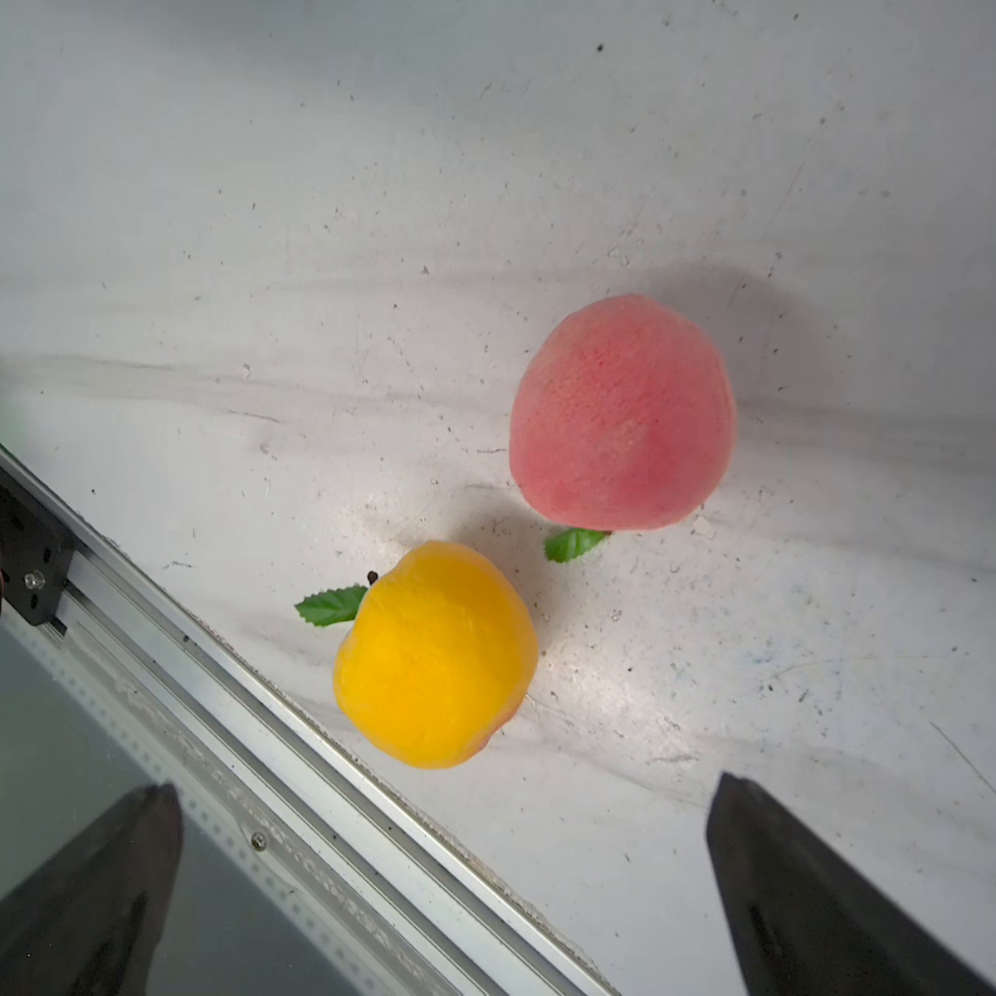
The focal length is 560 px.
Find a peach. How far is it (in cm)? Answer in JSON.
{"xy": [624, 412], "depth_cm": 15.8}
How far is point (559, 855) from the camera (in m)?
0.248
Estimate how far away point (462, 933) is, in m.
0.271
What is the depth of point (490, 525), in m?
0.248
